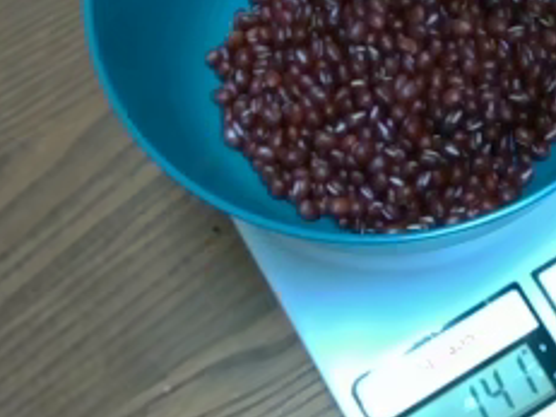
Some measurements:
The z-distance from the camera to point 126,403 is 12 in.
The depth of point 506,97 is 10 in.
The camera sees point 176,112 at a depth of 10 in.
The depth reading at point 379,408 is 10 in.
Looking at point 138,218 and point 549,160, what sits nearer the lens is point 549,160.
